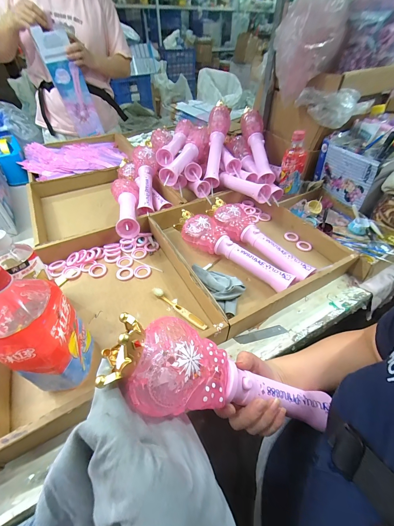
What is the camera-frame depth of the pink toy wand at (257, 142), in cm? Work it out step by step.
Edge pixels: (249, 109), (266, 183)
Actual size parallel to the image plane ≈ 23.9 cm
Size in pixels = √((266 − 249)² + (183 − 109)²) = 76 px
Focal length ≈ 230 px
Distance from the camera = focal length × actual size / size in pixels = 230 × 23.9 / 76 = 72.3 cm
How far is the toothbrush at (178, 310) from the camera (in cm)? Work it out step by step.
Edge pixels: (153, 288), (206, 329)
Actual size parallel to the image plane ≈ 13.2 cm
Size in pixels = √((206 − 153)² + (329 − 288)²) = 67 px
Distance from the camera = focal length × actual size / size in pixels = 230 × 13.2 / 67 = 45.3 cm
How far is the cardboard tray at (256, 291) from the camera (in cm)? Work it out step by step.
Edge pixels: (224, 336), (358, 255)
Actual size parallel to the image plane ≈ 39.5 cm
Size in pixels = √((358 − 224)² + (336 − 255)²) = 157 px
Distance from the camera = focal length × actual size / size in pixels = 230 × 39.5 / 157 = 57.9 cm
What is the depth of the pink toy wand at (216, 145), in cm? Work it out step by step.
Edge pixels: (221, 102), (214, 188)
Actual size parallel to the image plane ≈ 26.6 cm
Size in pixels = √((221 − 214)² + (188 − 102)²) = 86 px
Distance from the camera = focal length × actual size / size in pixels = 230 × 26.6 / 86 = 71.1 cm
